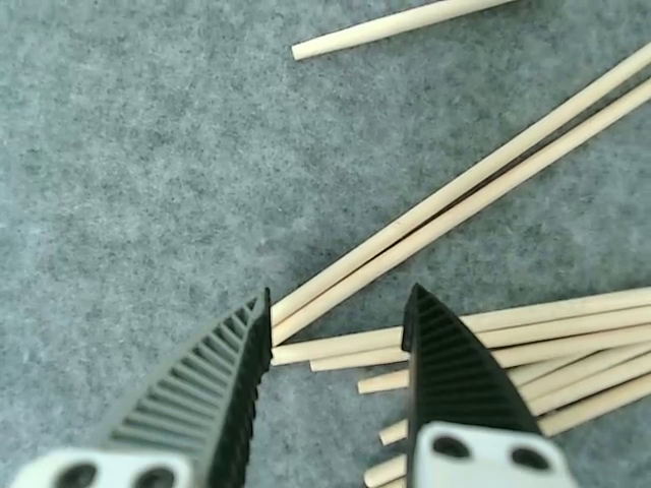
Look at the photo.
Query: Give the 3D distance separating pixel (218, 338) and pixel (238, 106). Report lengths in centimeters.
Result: approx. 7.7 cm
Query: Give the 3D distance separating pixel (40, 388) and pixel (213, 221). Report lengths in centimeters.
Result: approx. 7.8 cm
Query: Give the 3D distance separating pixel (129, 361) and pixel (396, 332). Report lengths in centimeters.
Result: approx. 8.6 cm
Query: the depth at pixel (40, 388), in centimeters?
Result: approx. 14.9 cm
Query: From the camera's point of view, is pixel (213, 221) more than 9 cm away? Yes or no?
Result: yes
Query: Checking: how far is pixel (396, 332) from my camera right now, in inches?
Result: approx. 5.7 in
